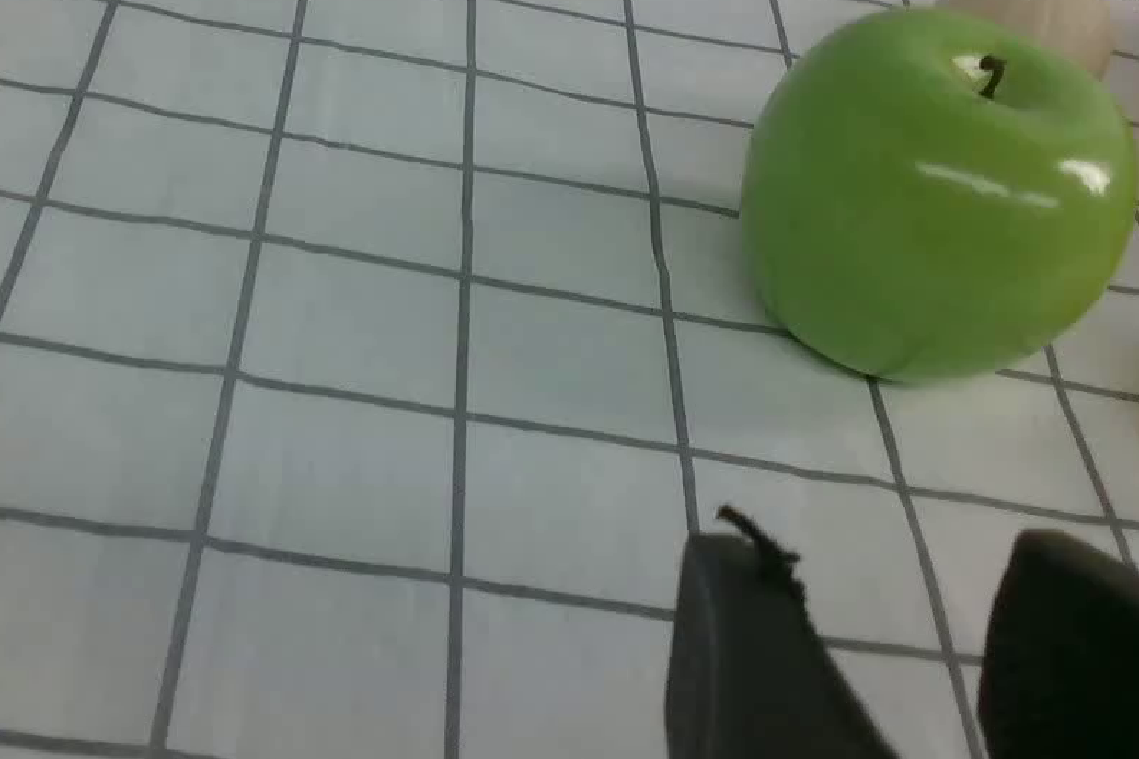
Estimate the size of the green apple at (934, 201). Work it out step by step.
Real size ≈ 7.6 cm
Opposite edges: (760, 117), (1105, 285)
Size in pixels = √((1105 - 760)² + (285 - 117)²) = 384 px
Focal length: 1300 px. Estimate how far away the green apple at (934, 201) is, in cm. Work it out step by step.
Depth = focal length × real size / size in pixels = 1300 × 7.6 / 384 = 25.7 cm
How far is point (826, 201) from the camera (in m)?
0.264
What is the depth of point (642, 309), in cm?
29.7
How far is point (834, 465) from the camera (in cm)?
27.6
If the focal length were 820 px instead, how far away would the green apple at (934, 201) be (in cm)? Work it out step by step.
Depth = focal length × real size / size in pixels = 820 × 7.6 / 384 = 16.2 cm
